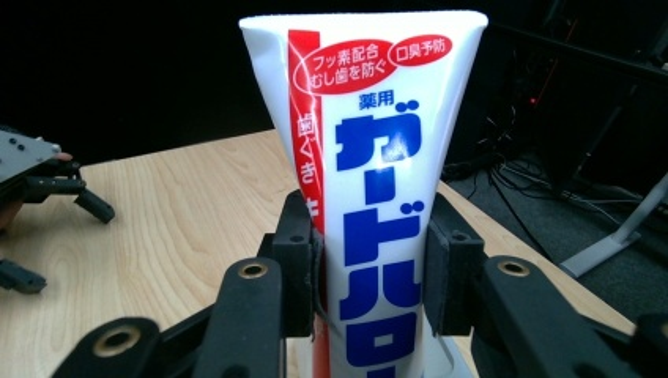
From the lens, point <400, 328> is about 0.09 m away.
From the lens, point <213, 295> is about 0.32 m away.
From the lens, point <202, 174> is about 0.47 m away.
From the lens, point <415, 281> is about 0.09 m away.
